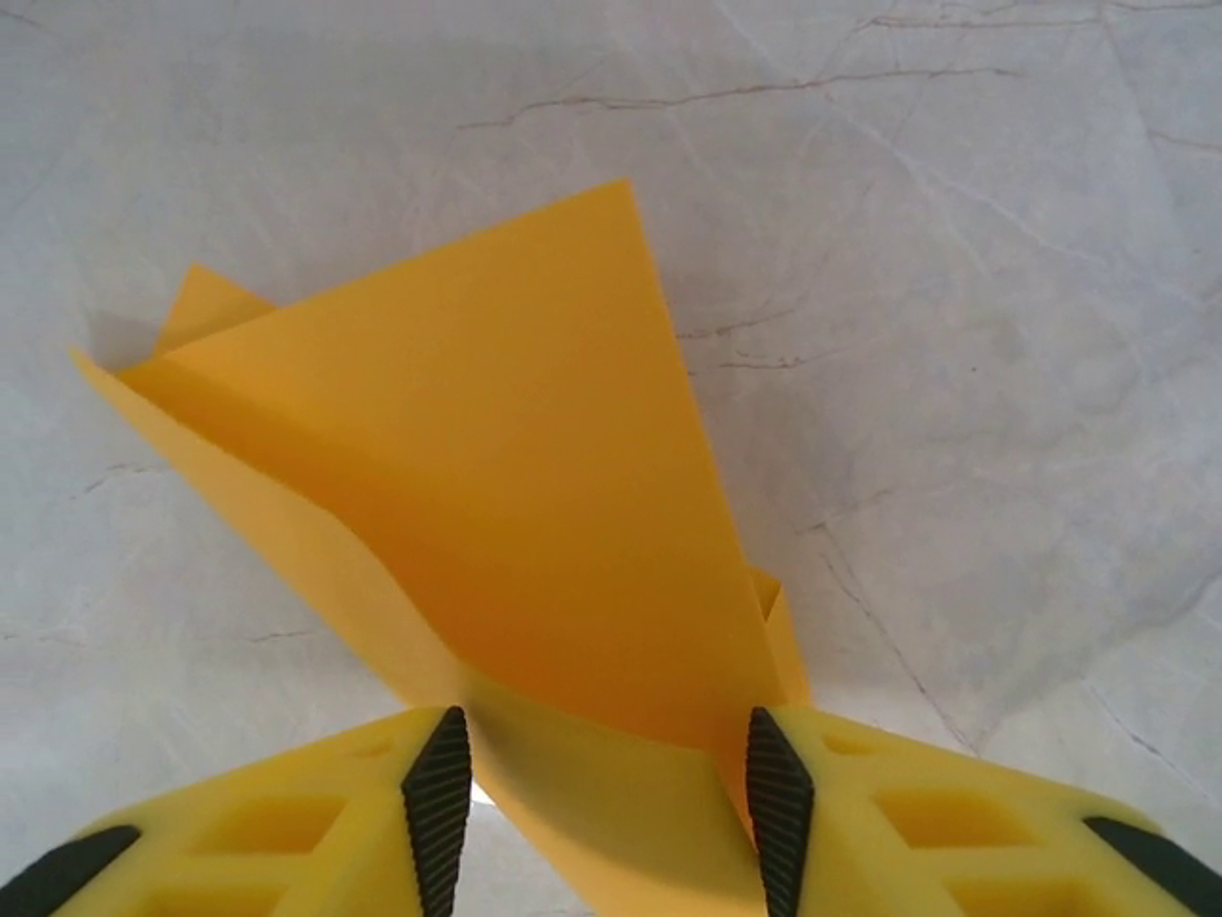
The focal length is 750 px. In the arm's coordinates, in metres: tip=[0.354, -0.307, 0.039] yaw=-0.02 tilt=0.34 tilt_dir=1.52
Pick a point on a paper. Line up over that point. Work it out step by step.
Paper: pixel (455, 444)
Going straight down, the gripper lands at: (604, 698)
Error right in the picture ≈ -0.021 m
Error up in the picture ≈ 0.037 m
Picture right, in the arm's axes = (cos(yaw), sin(yaw)) = (cos(-0.02), sin(-0.02)) = (1.000, -0.020)
Picture up, in the arm's axes = (-sin(yaw), cos(yaw)) = (0.020, 1.000)
Move = error right × picture right + error up × picture up = -0.021 × (1.000, -0.020) + 0.037 × (0.020, 1.000) = (-0.020, 0.037) m
Goal = tip + move = (0.354, -0.307) + (-0.020, 0.037) = (0.334, -0.270) m
Length of the move = √((-0.020)² + 0.037²) = 0.042 m
Lined up to begin with (within 0.02 m)? 0.042 ≥ 0.02, so no
